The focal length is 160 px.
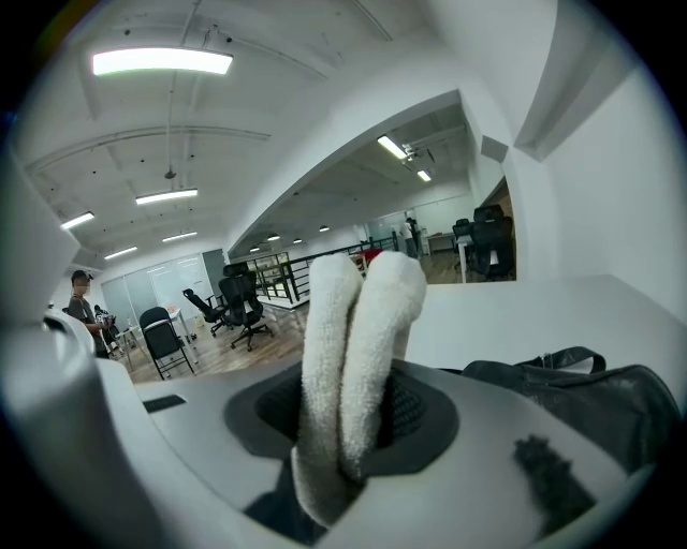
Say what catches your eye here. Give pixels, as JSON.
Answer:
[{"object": "cloth", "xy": [361, 332]}, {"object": "backpack", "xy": [585, 392]}]

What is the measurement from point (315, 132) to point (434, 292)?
93.18 inches

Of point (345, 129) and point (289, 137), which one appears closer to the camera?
point (345, 129)

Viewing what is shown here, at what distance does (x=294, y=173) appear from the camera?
2.110 meters

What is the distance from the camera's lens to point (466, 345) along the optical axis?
0.900 feet

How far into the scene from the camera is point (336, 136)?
1.505m

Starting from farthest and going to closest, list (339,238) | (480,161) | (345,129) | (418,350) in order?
(339,238) → (480,161) → (345,129) → (418,350)

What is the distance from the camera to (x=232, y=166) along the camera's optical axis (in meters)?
2.907

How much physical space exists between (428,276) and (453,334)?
3.393 metres

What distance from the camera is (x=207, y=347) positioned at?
7.115 feet

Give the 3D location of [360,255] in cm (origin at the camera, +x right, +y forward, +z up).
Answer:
(33.0, 384.8, 55.7)

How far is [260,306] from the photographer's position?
2.173 meters

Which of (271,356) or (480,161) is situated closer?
(271,356)

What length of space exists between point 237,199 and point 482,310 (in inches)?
215.63

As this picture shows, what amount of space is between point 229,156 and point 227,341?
12.296 feet

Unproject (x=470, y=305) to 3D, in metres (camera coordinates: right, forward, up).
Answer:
(0.375, 0.416, -0.079)

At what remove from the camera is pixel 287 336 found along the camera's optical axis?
2167mm

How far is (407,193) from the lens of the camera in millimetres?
5310
